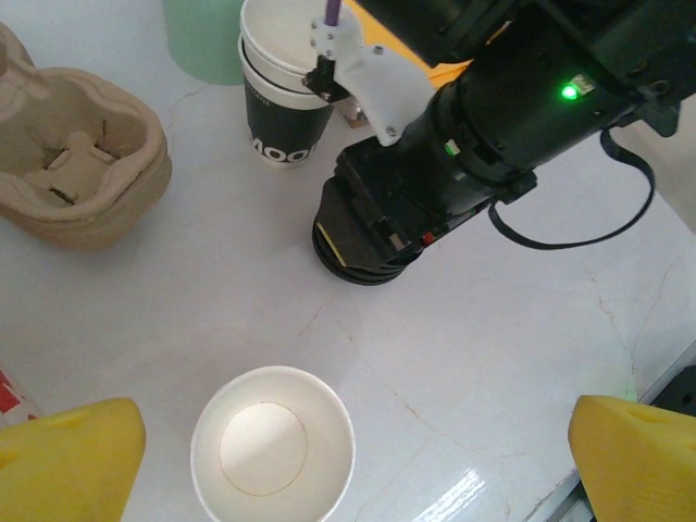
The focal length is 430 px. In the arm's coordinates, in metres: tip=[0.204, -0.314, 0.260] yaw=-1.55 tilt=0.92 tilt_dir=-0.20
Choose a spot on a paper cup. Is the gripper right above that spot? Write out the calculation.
Paper cup: at (271, 446)
Spot straight below the gripper: (263, 450)
Gap right in the image ≈ 0.005 m
Gap up in the image ≈ 0.003 m
Image right, in the arm's axes = (cos(yaw), sin(yaw)) = (cos(-1.55), sin(-1.55)) = (0.021, -1.000)
Image up, in the arm's axes = (-sin(yaw), cos(yaw)) = (1.000, 0.021)
Move = gap right × image right + gap up × image up = 0.005 × (0.021, -1.000) + 0.003 × (1.000, 0.021) = (0.003, -0.005) m
New position = tip + move = (0.204, -0.314) + (0.003, -0.005) = (0.207, -0.319) m
Length of the move = √(0.003² + (-0.005)²) = 0.006 m
Lined up (within 0.02 m)? 0.006 < 0.02, so yes
